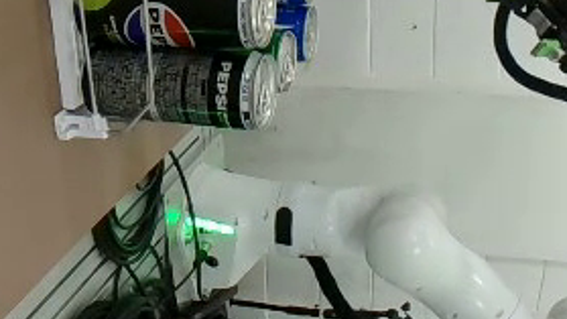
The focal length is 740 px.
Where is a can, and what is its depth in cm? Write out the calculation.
Location: (200, 5)
Edges: (84, 8), (275, 6)
Apparent size = sqrt((275 - 84)^2 + (8 - 6)^2) = 191 px
True size: about 13.3 cm
Depth = focal length * true size / apparent size = 740 * 13.3 / 191 = 51.5 cm
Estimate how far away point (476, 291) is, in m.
0.975
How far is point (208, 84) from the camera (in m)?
0.491
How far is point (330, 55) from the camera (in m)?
2.092
